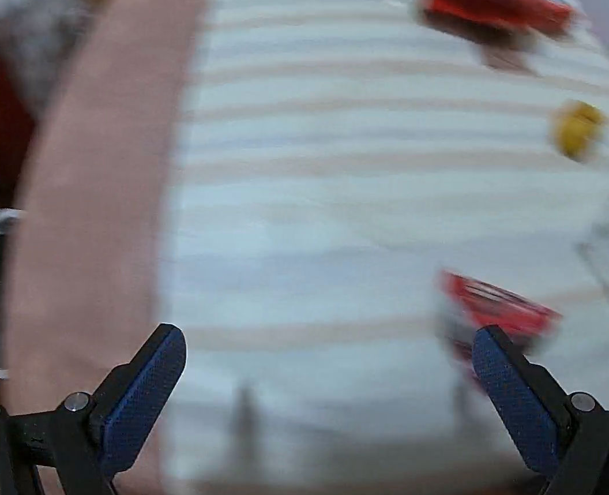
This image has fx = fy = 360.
Between the surface at (165, 275) and the surface at (202, 101), how much farther out is the latter?
A) 10 mm B) 38 mm C) 15 mm D) 24 mm
B) 38 mm
What's the camera's distance to the surface at (199, 352)?
A) 440 mm B) 179 mm C) 281 mm
B) 179 mm
Find the real distance, not the image one, between the surface at (202, 101) and the surface at (165, 275).
A) 126 mm B) 274 mm C) 58 mm
A) 126 mm
Tell me the distance between the surface at (199, 392) and the surface at (111, 252).
A) 57 mm B) 101 mm C) 32 mm
B) 101 mm
Please identify which of the surface at (199, 392) and the surface at (111, 252) is nearest the camera.
A) the surface at (199, 392) B) the surface at (111, 252)
A) the surface at (199, 392)
